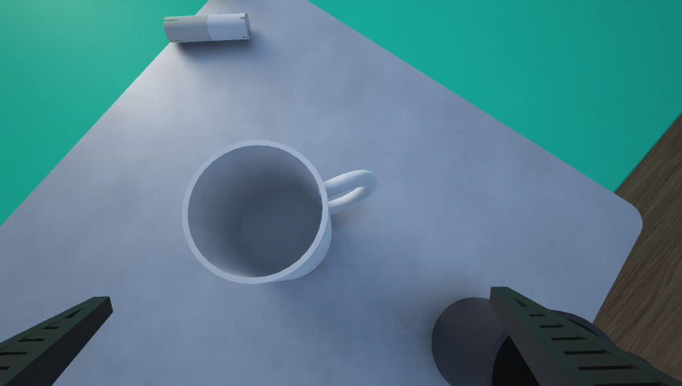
Sideways and up-down adjustment to point the claw at the battery at x=207, y=27? 3.9 inches to the left / 3.8 inches up.
Euclidean distance, fingertips → the mug at x=478, y=345? 5.5 inches.
To aim at the surface at x=314, y=338, must I shift up or down in what my camera sees? Down.
I need to center on the mug at x=264, y=211. Shift left or right? Left.
Tell me whether the hand should shift up or down, as the wrist camera sees it, to point at the surface at x=449, y=349. Down.
